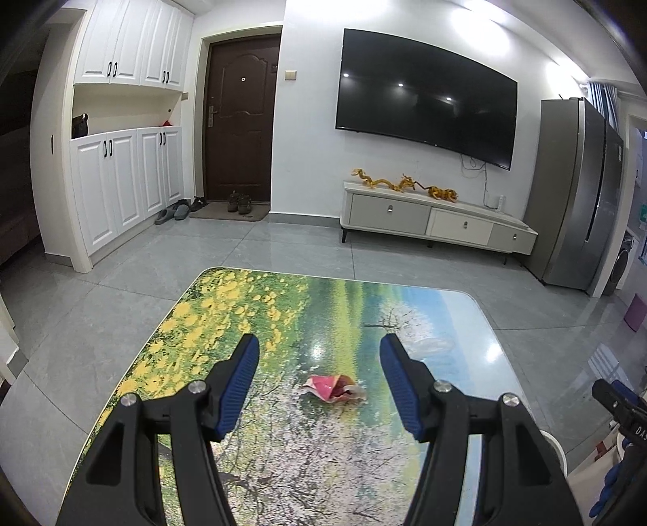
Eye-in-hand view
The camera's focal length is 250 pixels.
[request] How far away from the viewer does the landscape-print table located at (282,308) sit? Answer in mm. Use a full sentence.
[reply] The landscape-print table located at (282,308) appears at a camera distance of 412 millimeters.
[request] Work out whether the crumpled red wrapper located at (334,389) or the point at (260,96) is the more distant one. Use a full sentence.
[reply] Out of the crumpled red wrapper located at (334,389) and the point at (260,96), the one further from the camera is the point at (260,96).
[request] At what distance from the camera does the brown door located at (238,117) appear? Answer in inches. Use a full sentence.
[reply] In camera coordinates, the brown door located at (238,117) has a depth of 85.2 inches.
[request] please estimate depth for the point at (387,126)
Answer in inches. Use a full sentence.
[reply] The distance between the lens and the point at (387,126) is 61.7 inches.
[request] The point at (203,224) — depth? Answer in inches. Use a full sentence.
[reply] The depth of the point at (203,224) is 78.1 inches.
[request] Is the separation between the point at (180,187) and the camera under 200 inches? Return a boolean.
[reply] True
